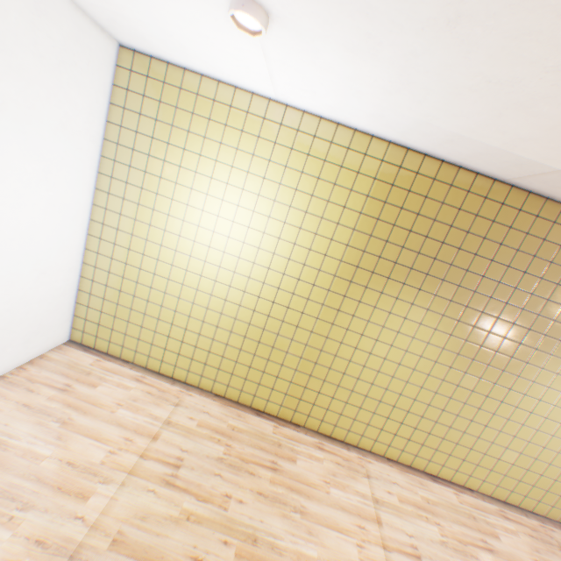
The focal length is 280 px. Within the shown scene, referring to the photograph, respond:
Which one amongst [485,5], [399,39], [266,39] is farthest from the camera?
[266,39]

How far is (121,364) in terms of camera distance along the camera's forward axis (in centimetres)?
456

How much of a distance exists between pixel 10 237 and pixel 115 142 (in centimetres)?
177

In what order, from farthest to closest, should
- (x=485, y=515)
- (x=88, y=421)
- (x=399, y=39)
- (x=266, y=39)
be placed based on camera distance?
(x=485, y=515)
(x=88, y=421)
(x=266, y=39)
(x=399, y=39)

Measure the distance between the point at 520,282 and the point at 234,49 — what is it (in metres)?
4.44

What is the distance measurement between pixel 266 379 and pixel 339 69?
4.06m

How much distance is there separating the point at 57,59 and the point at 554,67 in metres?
4.23

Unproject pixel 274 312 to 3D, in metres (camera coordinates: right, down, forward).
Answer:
(-0.09, 0.48, 4.23)

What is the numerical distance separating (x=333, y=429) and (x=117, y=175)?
5.11m

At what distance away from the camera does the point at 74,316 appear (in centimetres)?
457

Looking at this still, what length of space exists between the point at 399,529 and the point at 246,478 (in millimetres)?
2021

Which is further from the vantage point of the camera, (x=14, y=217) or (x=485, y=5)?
(x=14, y=217)

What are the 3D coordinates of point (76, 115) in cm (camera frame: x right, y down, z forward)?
(-244, -198, 336)

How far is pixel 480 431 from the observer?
4348 millimetres

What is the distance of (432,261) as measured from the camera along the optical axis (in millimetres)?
3840

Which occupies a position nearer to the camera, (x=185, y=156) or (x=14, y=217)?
(x=14, y=217)

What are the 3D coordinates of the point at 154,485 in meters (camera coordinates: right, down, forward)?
(-1.36, 2.22, 3.04)

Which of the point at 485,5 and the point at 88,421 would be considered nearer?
the point at 485,5

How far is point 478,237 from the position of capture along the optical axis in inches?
146

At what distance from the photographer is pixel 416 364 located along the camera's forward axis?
165 inches

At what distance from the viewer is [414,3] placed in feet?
4.81

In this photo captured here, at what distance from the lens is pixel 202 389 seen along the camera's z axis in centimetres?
464

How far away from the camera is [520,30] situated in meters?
1.40
